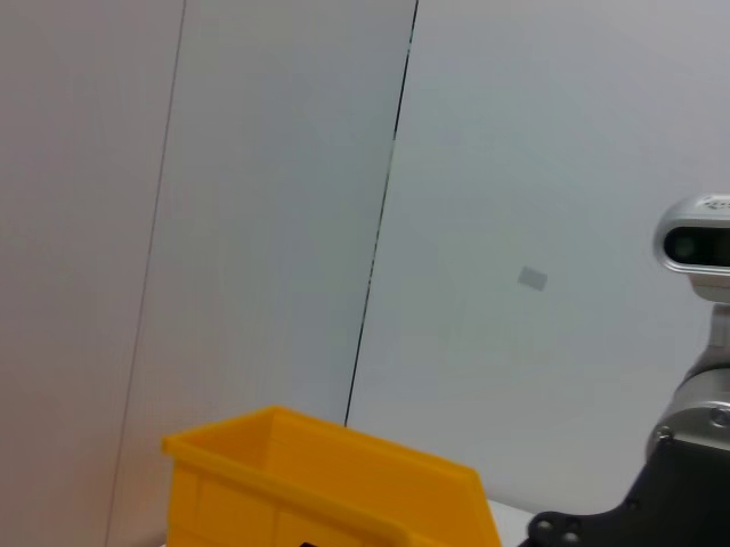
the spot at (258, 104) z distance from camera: 600 mm
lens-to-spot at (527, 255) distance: 807 mm
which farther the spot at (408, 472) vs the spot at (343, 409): the spot at (343, 409)
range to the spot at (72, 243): 446 mm
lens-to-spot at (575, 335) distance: 790 mm
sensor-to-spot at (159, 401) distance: 551 mm
